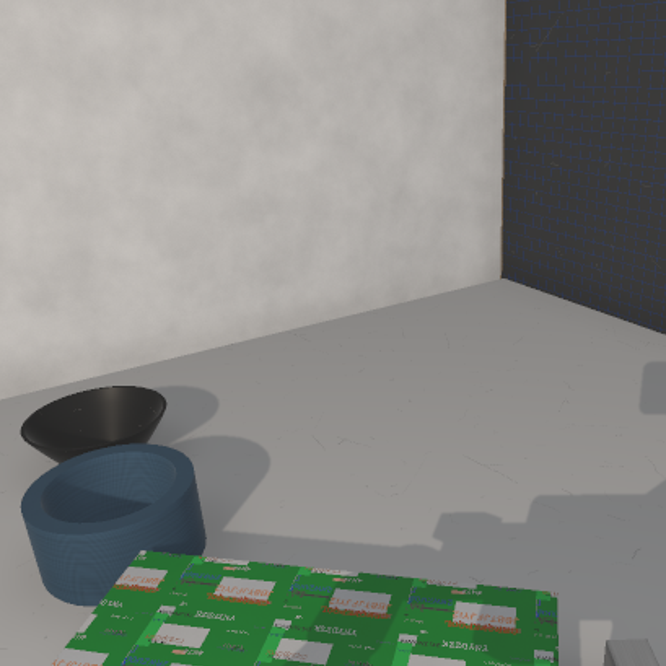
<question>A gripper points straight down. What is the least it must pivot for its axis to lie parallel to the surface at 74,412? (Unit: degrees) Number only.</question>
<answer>35</answer>
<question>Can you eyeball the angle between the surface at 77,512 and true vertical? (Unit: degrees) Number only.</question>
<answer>0</answer>
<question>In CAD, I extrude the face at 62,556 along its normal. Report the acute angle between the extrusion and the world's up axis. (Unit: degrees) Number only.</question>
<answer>90</answer>
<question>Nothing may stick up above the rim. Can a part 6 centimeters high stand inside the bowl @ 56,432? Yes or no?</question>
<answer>No.</answer>
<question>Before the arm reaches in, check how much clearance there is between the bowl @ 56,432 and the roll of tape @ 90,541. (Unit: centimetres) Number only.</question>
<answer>3</answer>
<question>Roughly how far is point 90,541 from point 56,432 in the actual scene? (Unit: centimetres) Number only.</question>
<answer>20</answer>
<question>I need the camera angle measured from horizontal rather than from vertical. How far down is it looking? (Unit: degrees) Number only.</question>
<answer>20</answer>
